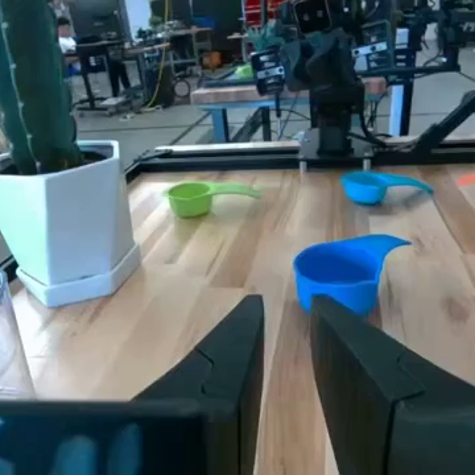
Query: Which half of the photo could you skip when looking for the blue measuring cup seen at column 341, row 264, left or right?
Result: left
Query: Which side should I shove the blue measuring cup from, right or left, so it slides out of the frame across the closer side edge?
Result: left
